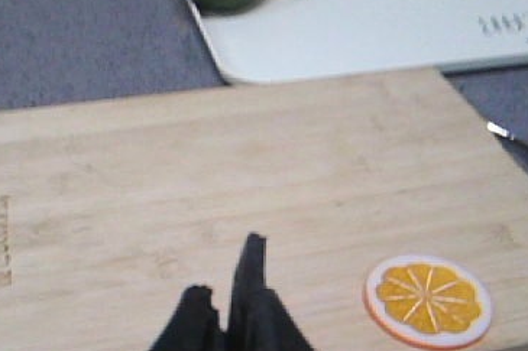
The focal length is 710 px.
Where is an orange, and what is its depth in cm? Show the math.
Position in the image: (424, 299)
Edge pixels: (366, 302), (491, 302)
Span in pixels = 491 − 366 = 125 px
Physical span ≈ 5.8 cm
Distance = focal length × physical span ÷ span in pixels = 710 × 5.8 ÷ 125 = 32.9 cm
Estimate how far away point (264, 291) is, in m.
0.113
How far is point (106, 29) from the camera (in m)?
0.594
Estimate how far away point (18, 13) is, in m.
0.612
